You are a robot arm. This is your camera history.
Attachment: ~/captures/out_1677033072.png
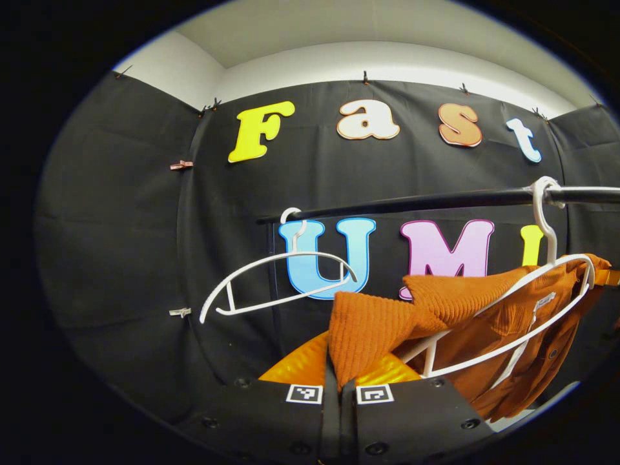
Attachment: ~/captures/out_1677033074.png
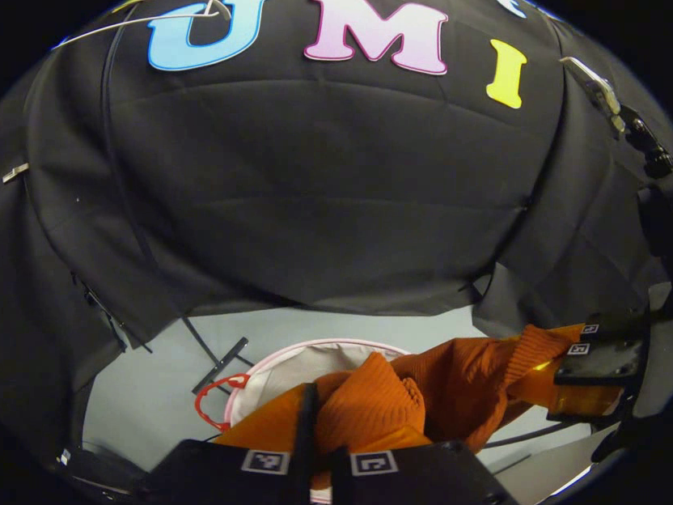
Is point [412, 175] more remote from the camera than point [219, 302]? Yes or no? No.
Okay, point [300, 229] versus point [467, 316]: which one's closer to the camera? Point [300, 229].
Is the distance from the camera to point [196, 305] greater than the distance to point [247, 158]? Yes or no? Yes.
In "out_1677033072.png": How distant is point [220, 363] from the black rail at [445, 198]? 109.3 centimeters.
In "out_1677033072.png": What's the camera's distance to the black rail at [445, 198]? 16.9 centimeters.
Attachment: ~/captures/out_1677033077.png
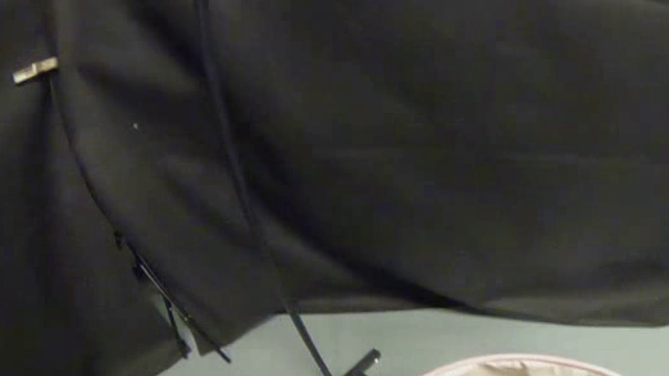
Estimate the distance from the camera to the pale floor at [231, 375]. 101.6 centimeters.
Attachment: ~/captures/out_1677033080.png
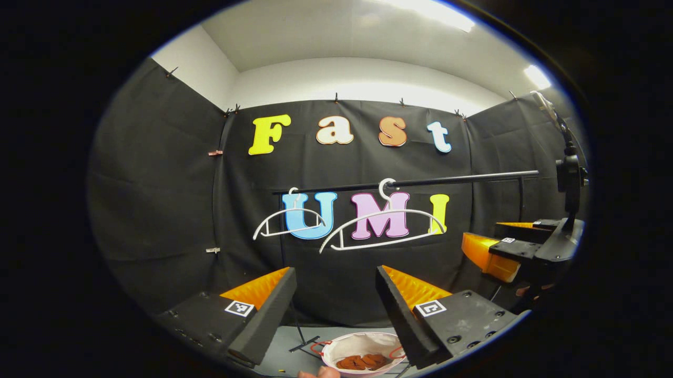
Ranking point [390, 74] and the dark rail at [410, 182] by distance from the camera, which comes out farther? Point [390, 74].
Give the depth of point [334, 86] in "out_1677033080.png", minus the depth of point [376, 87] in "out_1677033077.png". 44.2 centimeters.
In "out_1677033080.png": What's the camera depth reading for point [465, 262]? 85.2 centimeters.
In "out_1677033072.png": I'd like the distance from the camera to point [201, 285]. 74.5 centimeters.
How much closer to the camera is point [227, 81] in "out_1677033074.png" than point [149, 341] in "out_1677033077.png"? 66.2 centimeters.
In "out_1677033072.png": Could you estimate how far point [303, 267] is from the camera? 65.9 centimeters.
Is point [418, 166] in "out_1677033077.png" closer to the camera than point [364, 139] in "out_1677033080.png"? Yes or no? Yes.
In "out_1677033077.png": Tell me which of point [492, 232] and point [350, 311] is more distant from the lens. Point [350, 311].
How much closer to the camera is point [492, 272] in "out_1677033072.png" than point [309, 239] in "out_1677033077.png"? 39.2 centimeters.
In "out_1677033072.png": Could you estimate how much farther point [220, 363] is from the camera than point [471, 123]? 21.7 centimeters.
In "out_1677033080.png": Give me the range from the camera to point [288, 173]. 94.7 centimeters.
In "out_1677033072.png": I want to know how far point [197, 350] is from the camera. 70.3 centimeters.
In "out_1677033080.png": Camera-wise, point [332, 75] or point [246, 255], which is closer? Point [246, 255].
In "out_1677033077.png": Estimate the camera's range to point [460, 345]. 90.7 centimeters.
